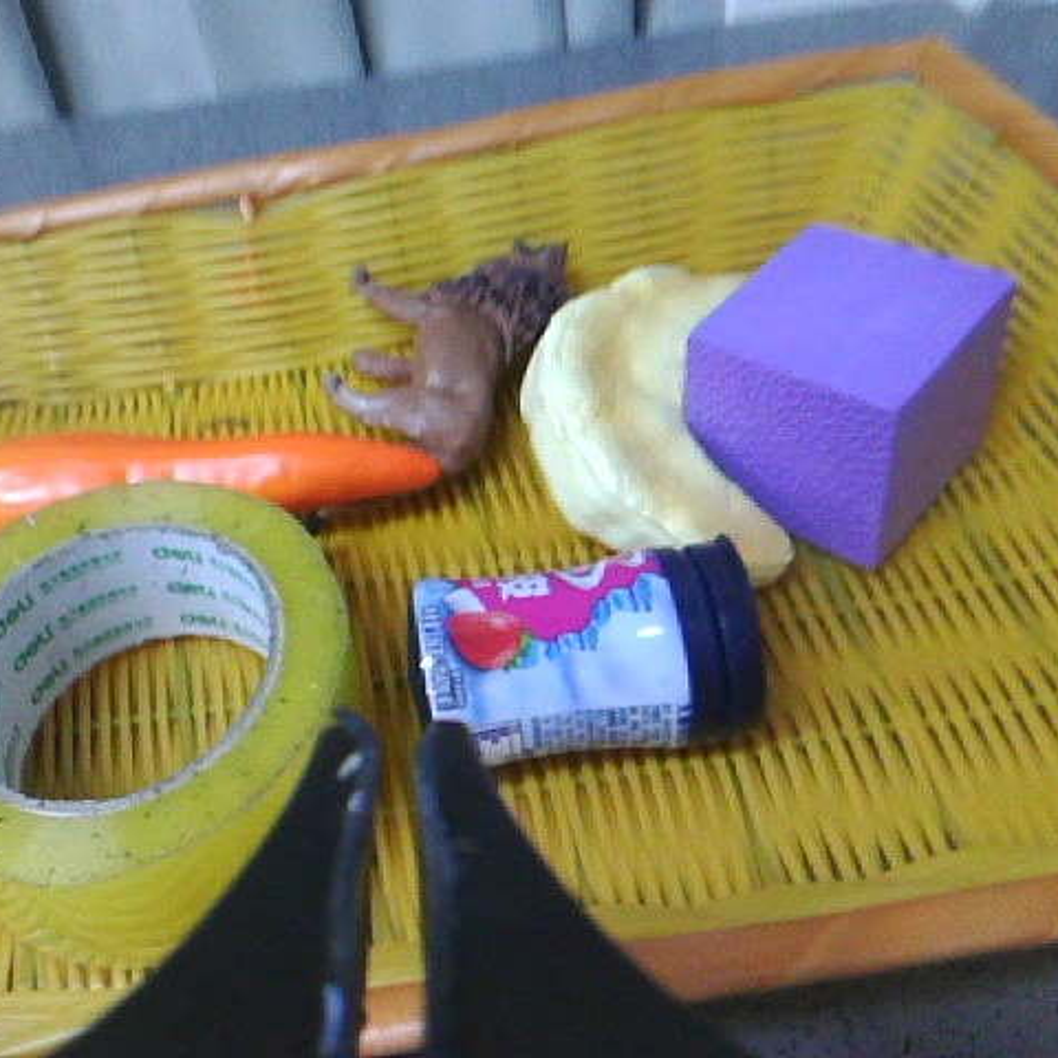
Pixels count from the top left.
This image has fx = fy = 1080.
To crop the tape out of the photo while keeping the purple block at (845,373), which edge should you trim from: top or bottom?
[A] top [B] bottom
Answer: B
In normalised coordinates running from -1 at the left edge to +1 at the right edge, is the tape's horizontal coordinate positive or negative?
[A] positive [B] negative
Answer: B
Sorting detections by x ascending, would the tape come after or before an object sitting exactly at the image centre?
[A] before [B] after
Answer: A
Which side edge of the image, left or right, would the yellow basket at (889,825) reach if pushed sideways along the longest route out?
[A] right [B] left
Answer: B
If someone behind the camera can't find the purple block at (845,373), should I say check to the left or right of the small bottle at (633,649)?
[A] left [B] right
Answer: B
